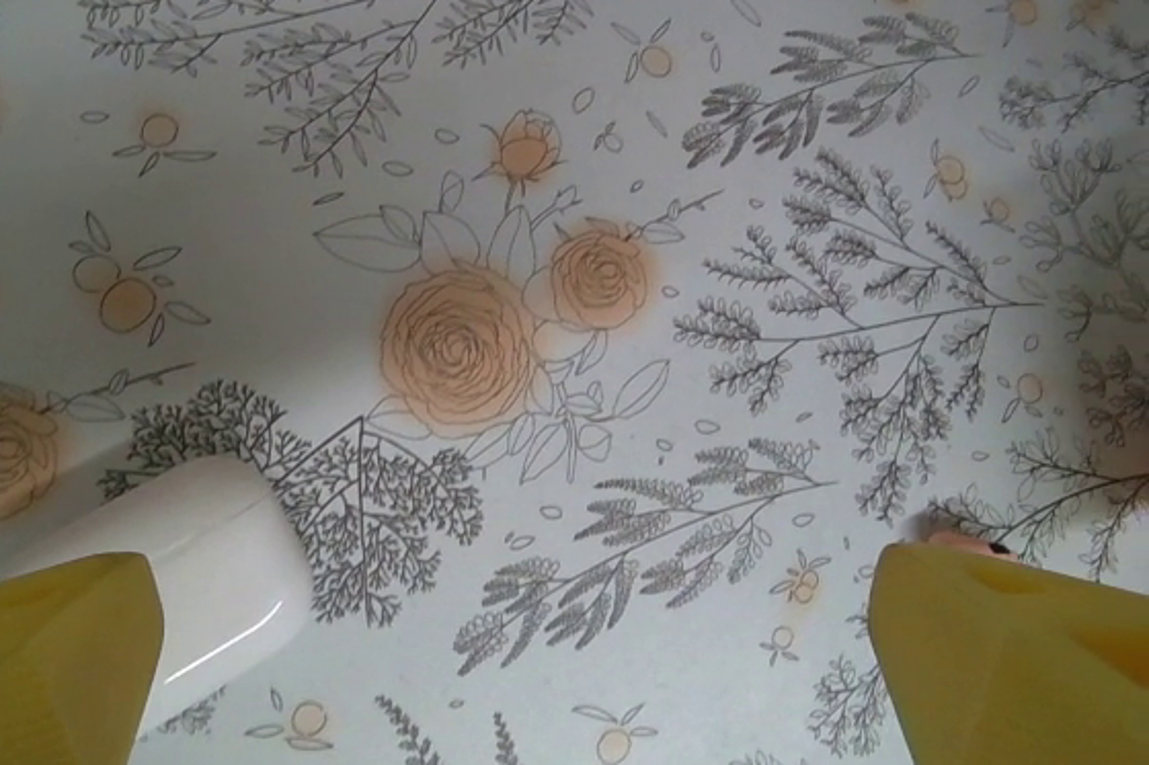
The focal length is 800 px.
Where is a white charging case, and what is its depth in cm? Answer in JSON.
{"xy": [216, 538], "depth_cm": 16.2}
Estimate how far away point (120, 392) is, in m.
0.18
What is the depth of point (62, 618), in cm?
7.4
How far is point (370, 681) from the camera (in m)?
0.18
